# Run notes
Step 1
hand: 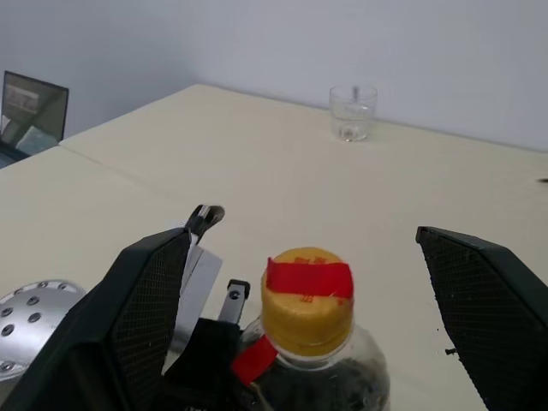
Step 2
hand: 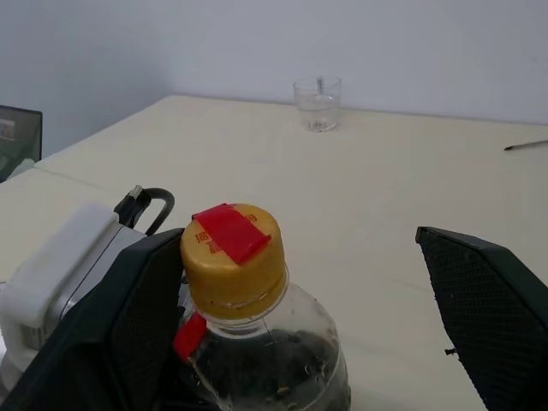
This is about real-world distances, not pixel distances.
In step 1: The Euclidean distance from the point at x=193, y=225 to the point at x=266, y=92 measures 27in.
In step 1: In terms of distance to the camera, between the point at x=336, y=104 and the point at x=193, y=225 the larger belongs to the point at x=336, y=104.
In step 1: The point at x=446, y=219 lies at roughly 16in from the camera.
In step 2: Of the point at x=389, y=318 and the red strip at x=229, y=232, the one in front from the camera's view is the red strip at x=229, y=232.
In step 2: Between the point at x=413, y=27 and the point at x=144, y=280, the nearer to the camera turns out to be the point at x=144, y=280.
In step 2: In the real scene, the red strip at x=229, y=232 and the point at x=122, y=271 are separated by 1in, point to point.
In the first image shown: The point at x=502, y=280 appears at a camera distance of 3in.
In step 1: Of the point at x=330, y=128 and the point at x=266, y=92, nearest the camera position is the point at x=330, y=128.
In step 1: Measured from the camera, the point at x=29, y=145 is 36in away.
